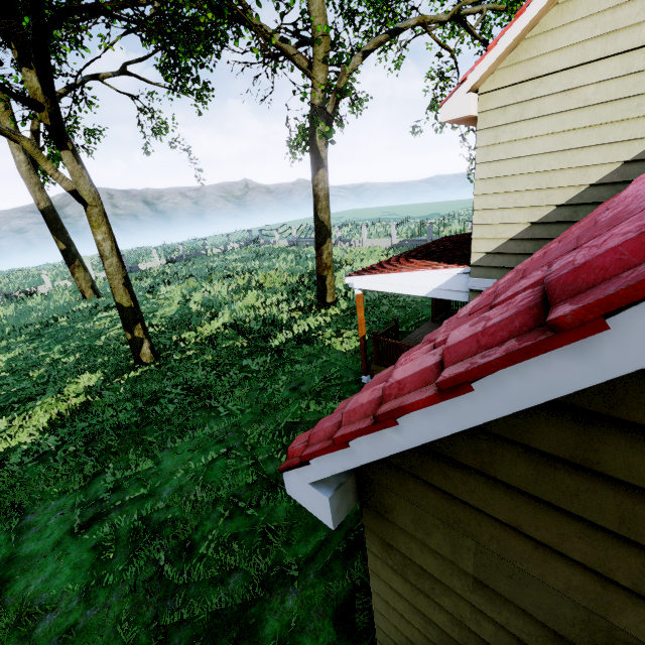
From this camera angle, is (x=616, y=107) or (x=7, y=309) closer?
(x=616, y=107)

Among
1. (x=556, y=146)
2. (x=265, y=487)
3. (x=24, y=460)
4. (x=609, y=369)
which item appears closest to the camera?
(x=609, y=369)

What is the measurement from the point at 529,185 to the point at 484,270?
5.00ft

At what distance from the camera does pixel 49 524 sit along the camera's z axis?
6215 mm

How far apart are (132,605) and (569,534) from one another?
238 inches

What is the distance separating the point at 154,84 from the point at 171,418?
27.5 meters

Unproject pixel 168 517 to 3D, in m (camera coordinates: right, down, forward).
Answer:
(-2.87, 3.64, 6.02)

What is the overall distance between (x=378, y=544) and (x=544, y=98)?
19.8 feet

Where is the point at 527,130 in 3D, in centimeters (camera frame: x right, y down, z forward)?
(310, -290, 488)

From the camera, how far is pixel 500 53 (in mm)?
4574

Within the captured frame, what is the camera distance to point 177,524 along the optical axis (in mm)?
5867

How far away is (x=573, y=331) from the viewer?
83 cm

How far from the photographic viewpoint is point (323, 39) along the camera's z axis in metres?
11.9

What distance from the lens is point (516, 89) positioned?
189 inches

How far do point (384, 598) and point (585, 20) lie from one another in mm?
6875

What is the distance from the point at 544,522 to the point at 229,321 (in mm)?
15087

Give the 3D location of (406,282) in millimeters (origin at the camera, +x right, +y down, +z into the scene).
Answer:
(1900, -899, 7281)

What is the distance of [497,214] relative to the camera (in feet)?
18.2

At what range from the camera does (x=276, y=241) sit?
3919 centimetres

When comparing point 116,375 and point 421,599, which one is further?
point 116,375

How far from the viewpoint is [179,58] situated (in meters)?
12.2

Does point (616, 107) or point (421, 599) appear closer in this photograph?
point (421, 599)

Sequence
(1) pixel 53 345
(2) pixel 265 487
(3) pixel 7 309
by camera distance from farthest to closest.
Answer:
(3) pixel 7 309 → (1) pixel 53 345 → (2) pixel 265 487
